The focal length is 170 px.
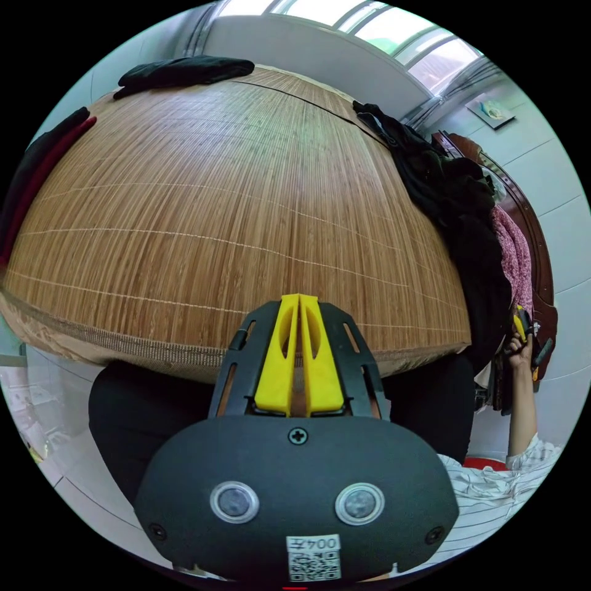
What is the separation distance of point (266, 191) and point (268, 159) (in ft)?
0.28

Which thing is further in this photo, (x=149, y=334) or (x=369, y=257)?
(x=369, y=257)

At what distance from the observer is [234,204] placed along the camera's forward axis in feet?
0.62

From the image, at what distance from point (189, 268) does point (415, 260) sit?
42.1 centimetres

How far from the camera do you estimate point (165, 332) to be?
135mm

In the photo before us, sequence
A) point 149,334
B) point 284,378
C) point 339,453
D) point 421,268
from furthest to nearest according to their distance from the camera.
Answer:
point 421,268
point 149,334
point 284,378
point 339,453

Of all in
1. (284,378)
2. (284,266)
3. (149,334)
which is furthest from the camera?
(284,266)

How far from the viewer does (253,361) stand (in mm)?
76

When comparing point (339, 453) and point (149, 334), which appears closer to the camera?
point (339, 453)

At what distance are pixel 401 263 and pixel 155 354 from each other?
15.94 inches

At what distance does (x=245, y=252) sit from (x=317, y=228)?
0.365ft

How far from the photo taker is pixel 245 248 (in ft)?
0.60

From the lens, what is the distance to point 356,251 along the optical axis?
25.7 centimetres

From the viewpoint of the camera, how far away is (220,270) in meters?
0.17

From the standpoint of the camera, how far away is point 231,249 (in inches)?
7.00

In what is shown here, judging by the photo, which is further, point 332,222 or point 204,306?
point 332,222

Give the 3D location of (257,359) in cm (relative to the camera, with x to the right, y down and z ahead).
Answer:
(-1.9, 2.7, 7.6)

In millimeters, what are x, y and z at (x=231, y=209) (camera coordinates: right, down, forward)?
(-83, -114, 188)

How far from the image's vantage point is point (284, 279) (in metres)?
0.20

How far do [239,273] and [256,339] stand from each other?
111 millimetres

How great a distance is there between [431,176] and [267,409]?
0.87 metres

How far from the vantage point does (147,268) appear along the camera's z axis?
137mm

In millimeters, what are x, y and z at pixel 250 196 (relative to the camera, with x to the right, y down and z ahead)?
(-65, -141, 202)
